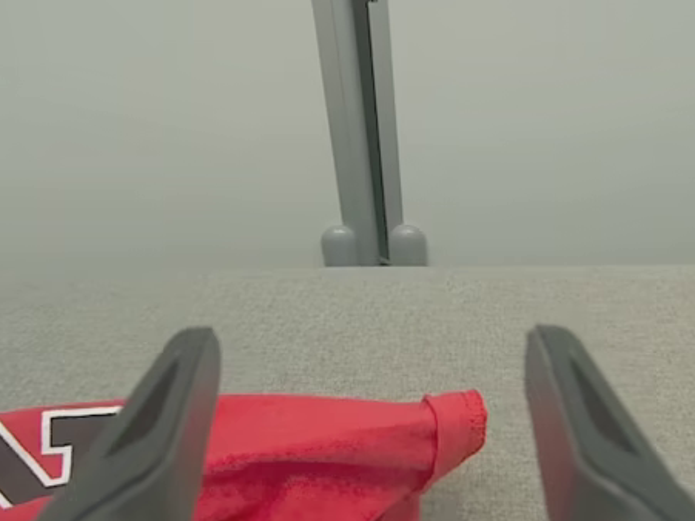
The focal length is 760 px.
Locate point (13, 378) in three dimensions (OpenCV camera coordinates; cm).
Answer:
(-17.7, 6.2, 39.7)

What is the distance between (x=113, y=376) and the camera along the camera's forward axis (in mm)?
388

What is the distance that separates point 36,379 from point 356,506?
22.8 centimetres

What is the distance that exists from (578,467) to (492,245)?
724mm

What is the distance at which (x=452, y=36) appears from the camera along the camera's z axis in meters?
0.704

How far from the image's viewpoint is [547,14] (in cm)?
68.0

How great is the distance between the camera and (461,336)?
39.3 cm

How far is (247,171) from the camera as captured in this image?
0.811 metres

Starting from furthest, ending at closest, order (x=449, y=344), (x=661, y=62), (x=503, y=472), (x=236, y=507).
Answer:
1. (x=661, y=62)
2. (x=449, y=344)
3. (x=503, y=472)
4. (x=236, y=507)

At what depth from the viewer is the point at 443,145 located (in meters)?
0.757

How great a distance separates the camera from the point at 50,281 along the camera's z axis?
51.8 centimetres

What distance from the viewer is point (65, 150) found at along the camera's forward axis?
32.77 inches

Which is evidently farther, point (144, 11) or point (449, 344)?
point (144, 11)

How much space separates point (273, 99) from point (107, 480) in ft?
2.349

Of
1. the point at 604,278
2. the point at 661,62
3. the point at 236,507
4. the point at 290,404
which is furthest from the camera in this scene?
the point at 661,62

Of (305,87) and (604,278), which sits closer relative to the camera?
(604,278)

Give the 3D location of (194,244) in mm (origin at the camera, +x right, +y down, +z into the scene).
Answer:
(-177, -19, 864)

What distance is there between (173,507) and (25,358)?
370mm

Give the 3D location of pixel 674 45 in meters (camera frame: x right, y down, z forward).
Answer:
(0.287, -0.191, 0.672)

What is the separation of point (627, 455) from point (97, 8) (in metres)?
0.774

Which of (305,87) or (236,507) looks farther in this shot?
(305,87)

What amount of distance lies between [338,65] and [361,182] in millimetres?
124

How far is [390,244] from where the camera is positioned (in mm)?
822
